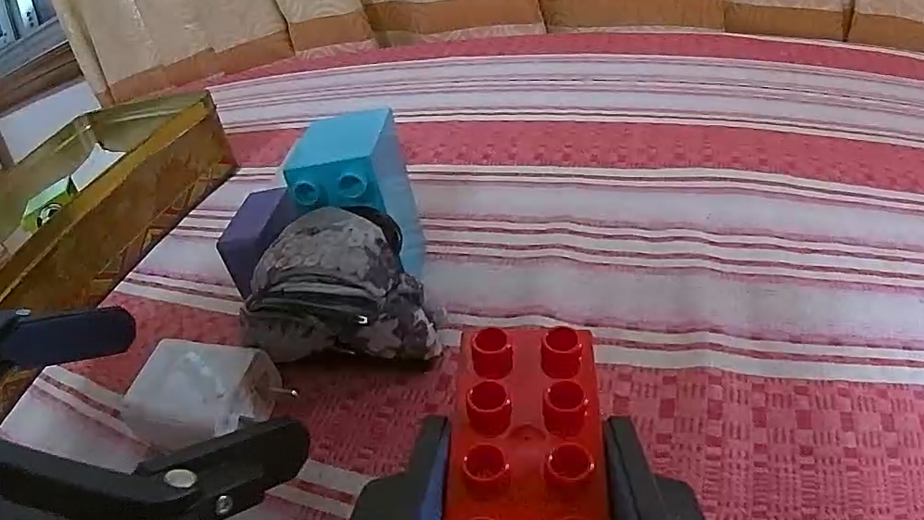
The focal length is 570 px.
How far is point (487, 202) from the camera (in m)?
0.254
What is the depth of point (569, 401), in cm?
11.6
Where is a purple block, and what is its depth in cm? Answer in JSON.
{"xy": [261, 218], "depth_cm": 19.6}
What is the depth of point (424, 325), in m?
0.168
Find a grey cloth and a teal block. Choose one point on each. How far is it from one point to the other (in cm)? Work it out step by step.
Grey cloth: at (333, 285), depth ≈ 15.5 cm
Teal block: at (343, 158), depth ≈ 16.8 cm
Gap in the image plane ≈ 3.9 cm
Depth gap = 16.8 − 15.5 = 1.3 cm
Distance = √(gap in the image plane² + depth gap²) = √(3.9² + 1.3²) = 4.1 cm
